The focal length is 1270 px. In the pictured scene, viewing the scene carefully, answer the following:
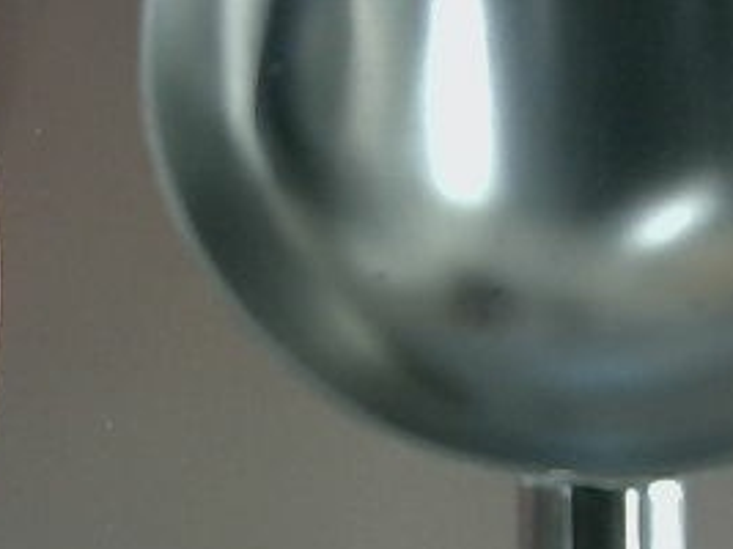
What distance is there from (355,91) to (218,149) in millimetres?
23

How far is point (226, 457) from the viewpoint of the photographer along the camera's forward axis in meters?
0.396

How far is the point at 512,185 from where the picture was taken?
0.151 meters

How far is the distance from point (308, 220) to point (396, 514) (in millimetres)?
259

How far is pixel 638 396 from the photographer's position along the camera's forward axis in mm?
149

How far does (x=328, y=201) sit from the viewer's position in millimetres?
158

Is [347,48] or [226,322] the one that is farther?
[226,322]

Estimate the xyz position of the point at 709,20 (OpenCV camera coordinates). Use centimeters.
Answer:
(4.4, -3.2, 15.8)

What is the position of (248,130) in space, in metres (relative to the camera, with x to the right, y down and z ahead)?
(-0.015, -0.019, 0.168)

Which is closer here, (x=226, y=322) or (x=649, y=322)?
(x=649, y=322)

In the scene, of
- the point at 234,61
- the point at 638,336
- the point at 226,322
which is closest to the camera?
the point at 638,336

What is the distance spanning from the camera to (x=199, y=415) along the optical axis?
0.388 meters

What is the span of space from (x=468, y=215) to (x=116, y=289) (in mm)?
232

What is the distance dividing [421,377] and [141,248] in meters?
0.221

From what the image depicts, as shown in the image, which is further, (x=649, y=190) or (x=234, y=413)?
(x=234, y=413)

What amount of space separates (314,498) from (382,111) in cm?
26.2

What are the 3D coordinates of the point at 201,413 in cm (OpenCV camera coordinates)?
(-4.9, 4.1, 38.8)

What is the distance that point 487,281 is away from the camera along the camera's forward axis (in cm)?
14.9

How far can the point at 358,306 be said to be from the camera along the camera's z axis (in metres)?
0.155

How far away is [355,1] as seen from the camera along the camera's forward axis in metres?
0.162

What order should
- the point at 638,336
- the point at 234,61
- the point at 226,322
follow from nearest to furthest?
the point at 638,336 → the point at 234,61 → the point at 226,322

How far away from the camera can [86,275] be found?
366 millimetres
